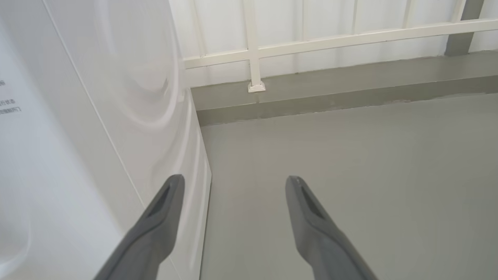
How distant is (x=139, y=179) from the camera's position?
29.4cm

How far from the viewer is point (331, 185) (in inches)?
26.90

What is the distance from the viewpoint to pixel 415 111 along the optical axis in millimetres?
902

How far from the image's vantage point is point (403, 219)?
1.881 feet

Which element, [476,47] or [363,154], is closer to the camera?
[363,154]

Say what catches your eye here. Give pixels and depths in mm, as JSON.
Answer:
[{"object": "white railing", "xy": [364, 38], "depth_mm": 1015}]

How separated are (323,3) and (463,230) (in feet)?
2.71

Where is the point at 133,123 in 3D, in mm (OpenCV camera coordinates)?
(-136, -20, 299)

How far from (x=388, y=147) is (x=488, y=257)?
1.174ft

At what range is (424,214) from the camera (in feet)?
1.90

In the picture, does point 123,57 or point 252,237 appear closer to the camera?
point 123,57

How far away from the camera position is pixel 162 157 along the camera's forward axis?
0.38 metres

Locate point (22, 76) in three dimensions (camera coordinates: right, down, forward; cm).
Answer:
(-14.8, -4.2, 16.0)

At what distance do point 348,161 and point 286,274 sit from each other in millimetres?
385

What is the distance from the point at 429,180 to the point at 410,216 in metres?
0.14

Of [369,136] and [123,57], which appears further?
[369,136]

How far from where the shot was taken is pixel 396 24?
3.407ft

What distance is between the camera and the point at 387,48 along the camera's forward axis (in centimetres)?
111.9
